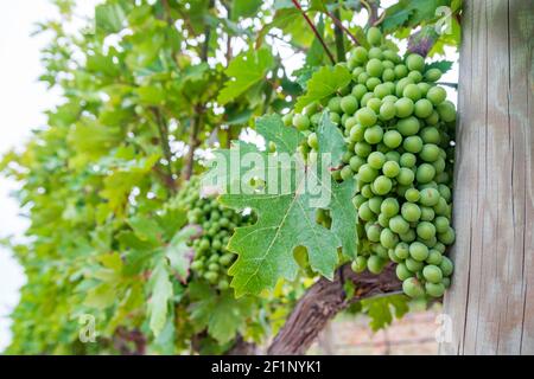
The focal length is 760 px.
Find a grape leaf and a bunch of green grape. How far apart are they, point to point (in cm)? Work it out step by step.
Grape leaf: pixel (290, 220), depth ≈ 49.1 cm
Bunch of green grape: pixel (395, 162), depth ≈ 47.6 cm
Difference across the image ≈ 7.6 cm
Depth difference = 49.1 - 47.6 = 1.5 cm
Total distance = sqrt(difference across the image^2 + depth difference^2) = sqrt(7.6^2 + 1.5^2) = 7.7 cm
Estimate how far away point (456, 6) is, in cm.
51.5
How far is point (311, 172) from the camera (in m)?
0.50
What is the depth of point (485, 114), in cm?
48.0
